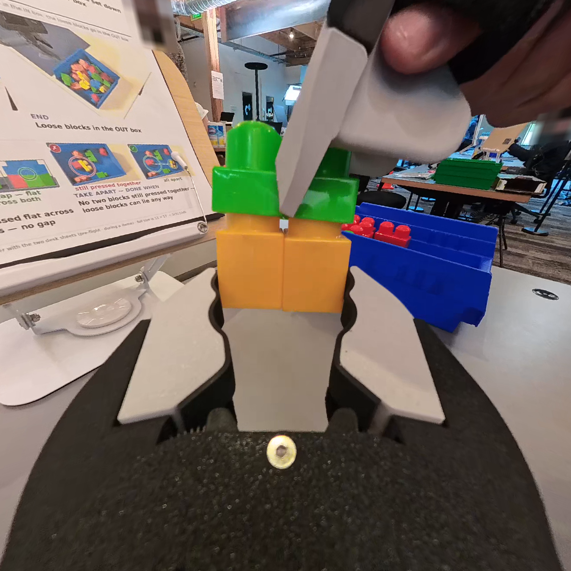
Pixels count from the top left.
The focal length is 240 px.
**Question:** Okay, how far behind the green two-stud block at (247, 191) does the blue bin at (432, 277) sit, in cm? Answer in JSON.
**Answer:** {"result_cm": 20.5}

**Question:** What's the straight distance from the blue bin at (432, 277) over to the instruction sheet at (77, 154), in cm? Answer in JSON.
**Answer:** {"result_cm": 40.3}

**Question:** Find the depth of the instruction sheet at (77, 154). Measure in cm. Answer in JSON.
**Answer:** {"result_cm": 21.5}

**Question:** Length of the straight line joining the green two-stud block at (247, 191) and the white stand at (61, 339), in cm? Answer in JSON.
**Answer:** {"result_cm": 33.4}

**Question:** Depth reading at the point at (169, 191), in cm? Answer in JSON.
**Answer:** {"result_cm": 26.8}

